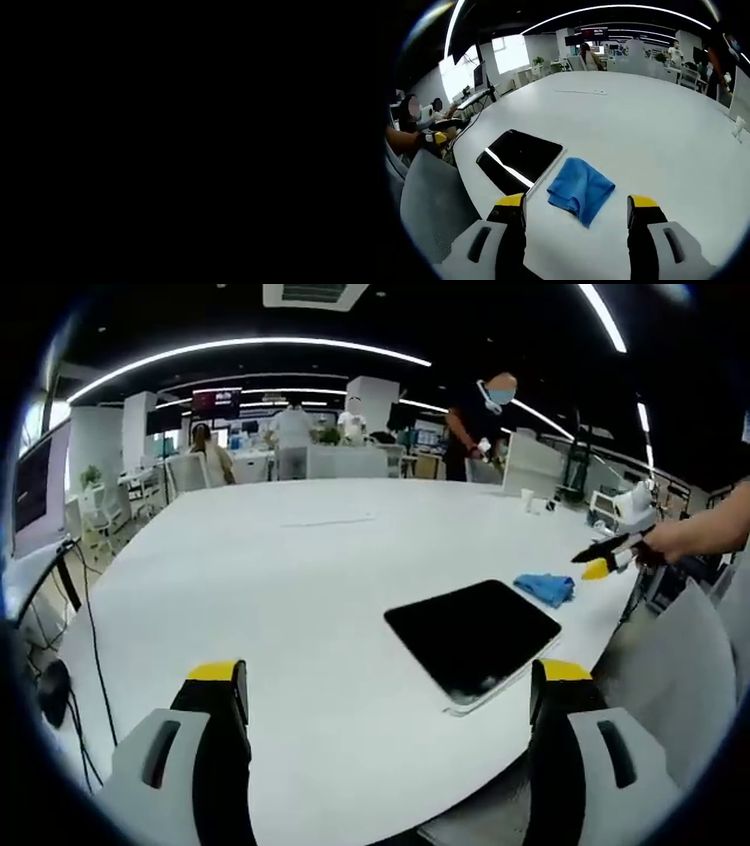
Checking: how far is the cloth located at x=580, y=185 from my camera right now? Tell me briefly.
Around 6.7 inches.
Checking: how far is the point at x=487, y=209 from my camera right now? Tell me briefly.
Around 6.7 inches.
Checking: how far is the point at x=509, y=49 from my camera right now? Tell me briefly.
Around 132.9 inches.
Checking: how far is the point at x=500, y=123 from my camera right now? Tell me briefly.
Around 17.1 inches.
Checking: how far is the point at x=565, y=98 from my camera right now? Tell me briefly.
Around 20.3 inches.
